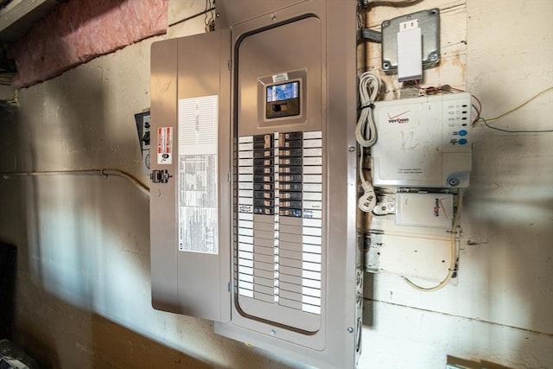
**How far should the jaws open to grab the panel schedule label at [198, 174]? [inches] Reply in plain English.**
Around 4.6 inches, I'd say.

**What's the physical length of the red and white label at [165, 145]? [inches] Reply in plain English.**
4.6 inches, roughly.

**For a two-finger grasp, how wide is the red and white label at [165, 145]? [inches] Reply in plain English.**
It's about 1.9 inches across.

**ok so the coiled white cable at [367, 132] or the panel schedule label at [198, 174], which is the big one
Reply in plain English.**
That would be the panel schedule label.

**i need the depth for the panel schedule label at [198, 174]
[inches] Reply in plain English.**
37.7 inches, roughly.

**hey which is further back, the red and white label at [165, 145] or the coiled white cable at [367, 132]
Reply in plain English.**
The red and white label is farther.

